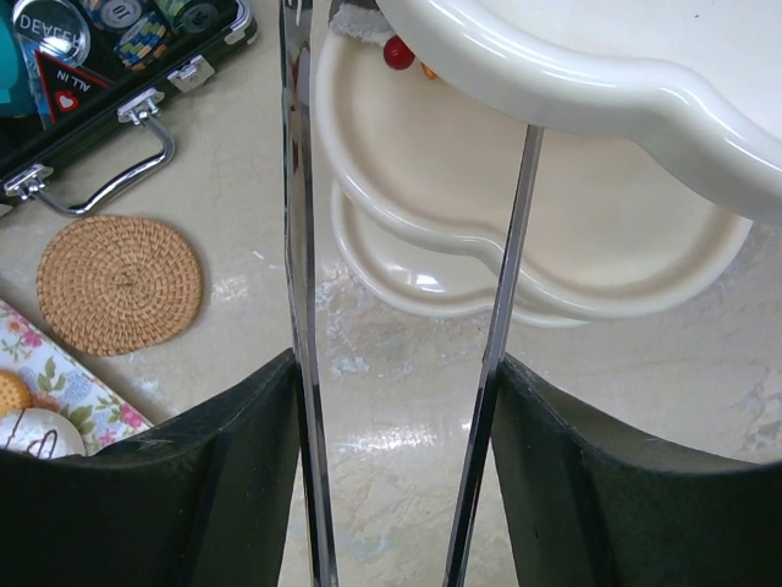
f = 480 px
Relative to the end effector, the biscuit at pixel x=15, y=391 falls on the left.
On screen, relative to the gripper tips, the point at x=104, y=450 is lower.
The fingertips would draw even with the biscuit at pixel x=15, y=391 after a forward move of 9.3cm.
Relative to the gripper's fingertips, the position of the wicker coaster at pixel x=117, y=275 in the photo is higher.
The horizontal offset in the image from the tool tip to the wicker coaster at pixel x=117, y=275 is 20.9cm to the left.
